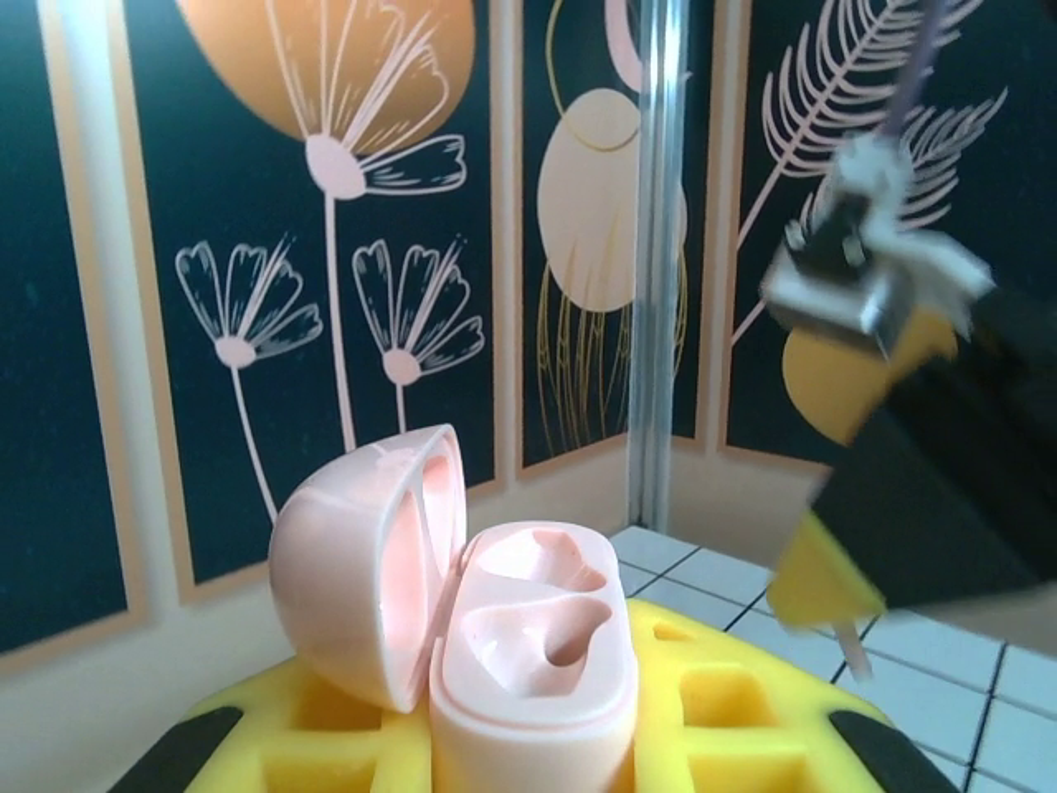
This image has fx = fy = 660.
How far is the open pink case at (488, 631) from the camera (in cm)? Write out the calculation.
True span: about 4.3 cm
Endpoints: (323, 468), (621, 763)
Span in the image = sqrt((621 - 323)^2 + (763 - 468)^2) = 419 px
Distance = focal length * true span / span in the image = 660 * 4.3 / 419 = 6.8 cm
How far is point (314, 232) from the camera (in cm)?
49.6
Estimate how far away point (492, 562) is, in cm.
8.9
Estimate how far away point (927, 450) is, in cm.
17.2
